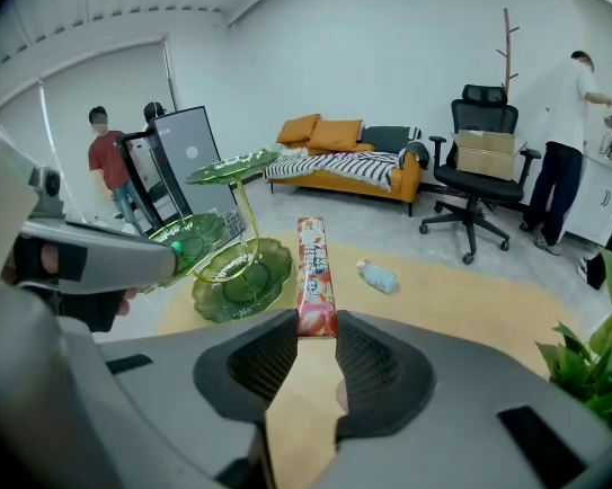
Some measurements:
measured depth of the small pale blue packet at 379,276:
0.318 metres
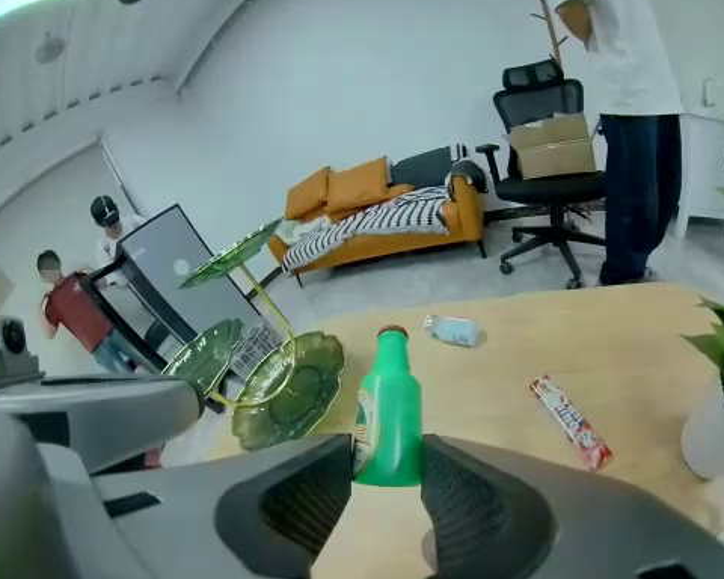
measured depth of the green bottle at 392,401:
0.102 metres
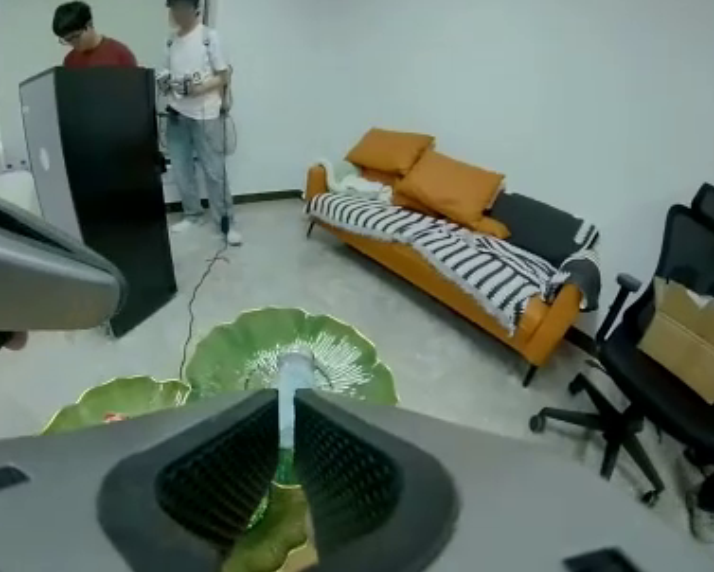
measured depth of pixel 224,264:
1.658 metres
